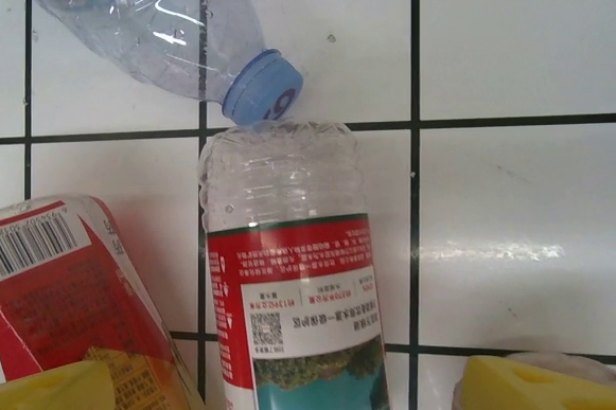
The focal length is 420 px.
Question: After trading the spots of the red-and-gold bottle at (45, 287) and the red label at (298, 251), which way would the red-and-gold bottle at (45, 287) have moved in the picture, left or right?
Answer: Right.

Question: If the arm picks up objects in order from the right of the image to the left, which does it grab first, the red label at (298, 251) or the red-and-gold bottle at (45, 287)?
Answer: The red label.

